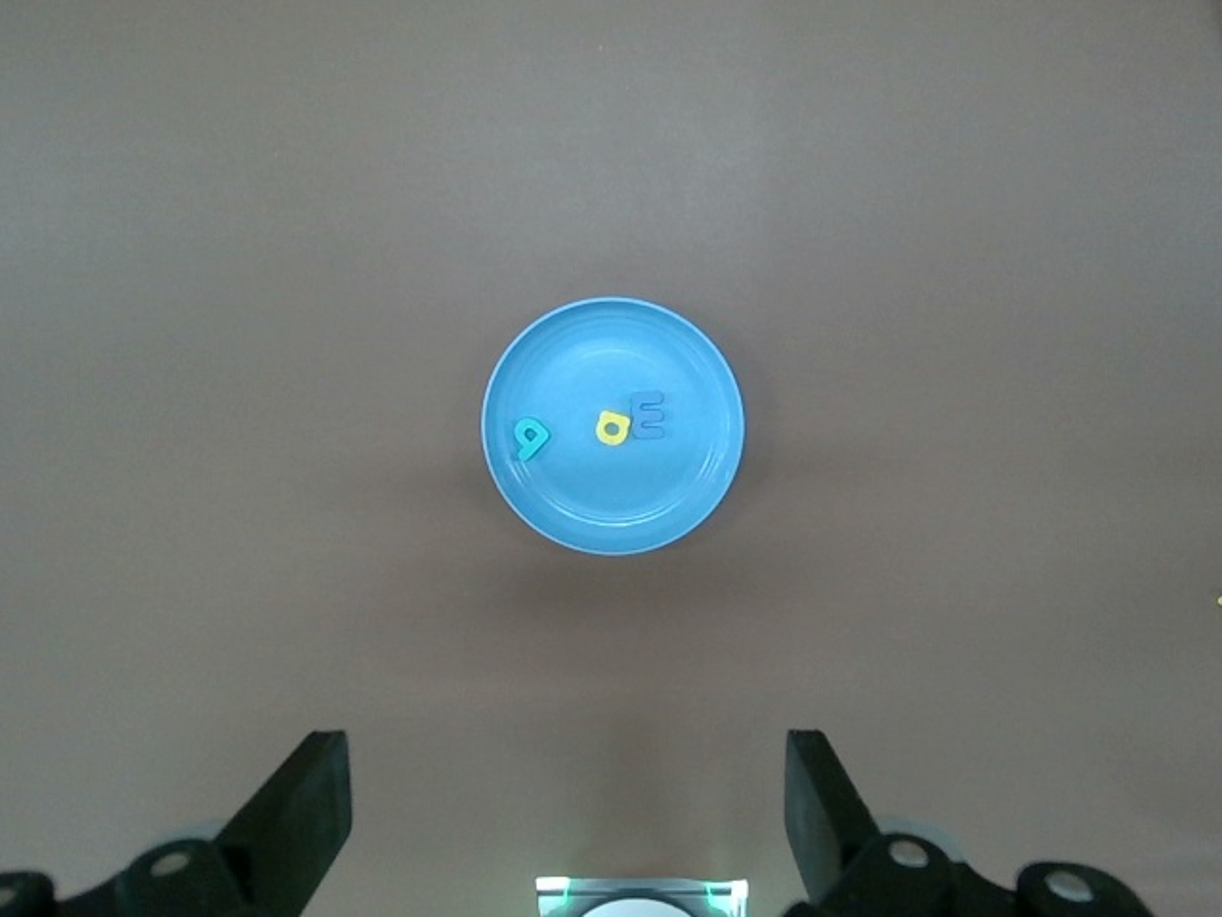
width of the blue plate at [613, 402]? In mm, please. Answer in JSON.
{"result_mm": 197}
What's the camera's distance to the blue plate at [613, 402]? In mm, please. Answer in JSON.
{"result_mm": 570}
